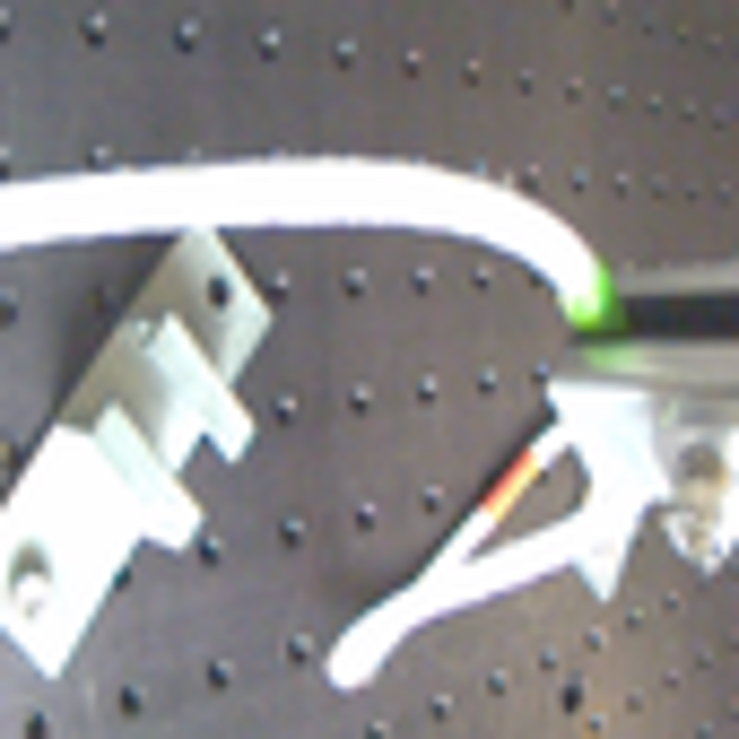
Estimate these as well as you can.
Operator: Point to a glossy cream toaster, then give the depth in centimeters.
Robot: Not in frame
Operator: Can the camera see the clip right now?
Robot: Yep
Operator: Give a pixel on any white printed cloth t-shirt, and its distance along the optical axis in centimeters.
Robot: No white printed cloth t-shirt in view
